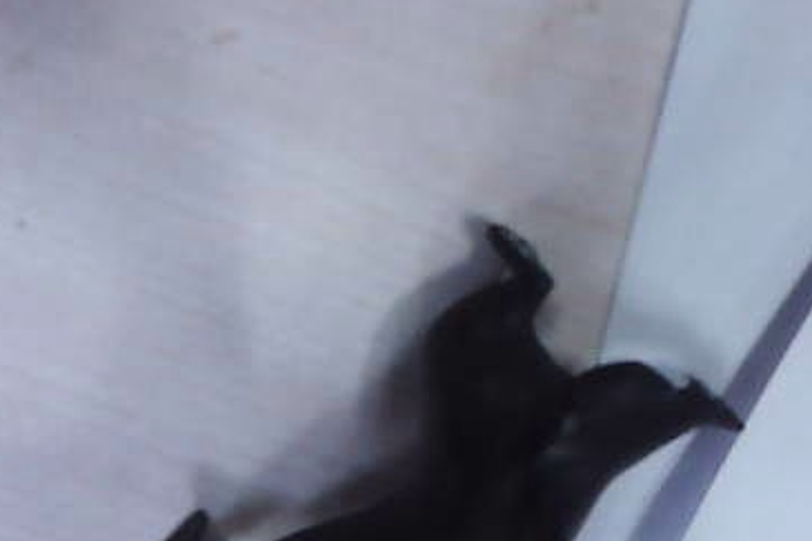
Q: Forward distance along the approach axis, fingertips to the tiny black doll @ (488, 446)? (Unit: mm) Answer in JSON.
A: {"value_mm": 13}
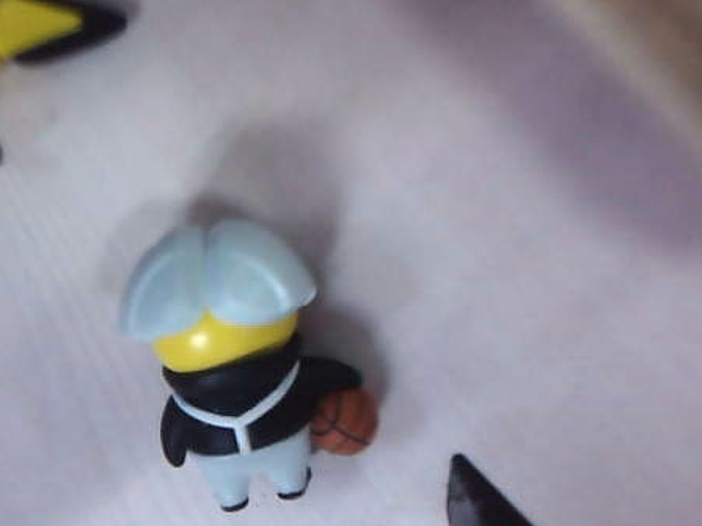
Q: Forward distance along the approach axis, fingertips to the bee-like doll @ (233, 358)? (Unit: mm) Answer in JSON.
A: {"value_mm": 42}
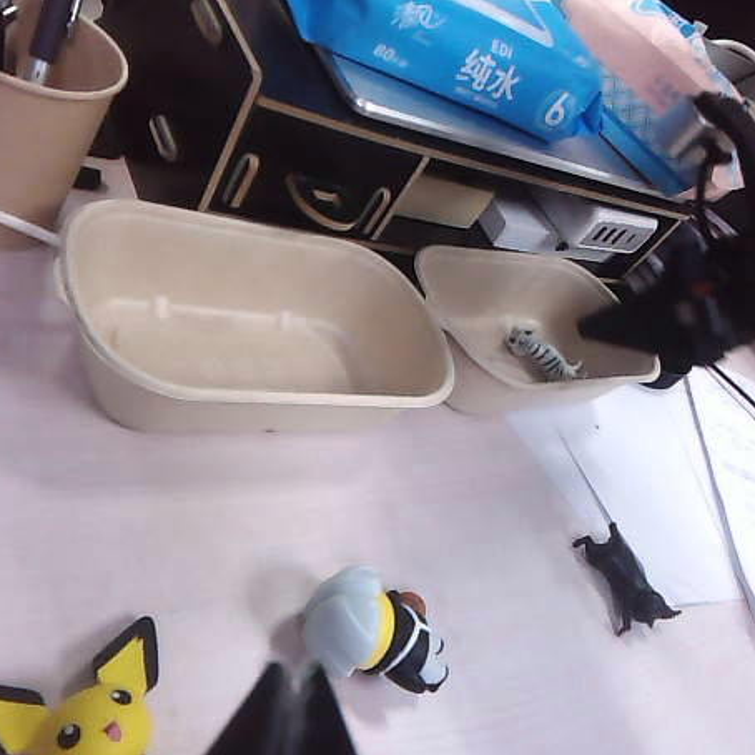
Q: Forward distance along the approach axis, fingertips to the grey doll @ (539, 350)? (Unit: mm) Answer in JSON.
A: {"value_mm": 390}
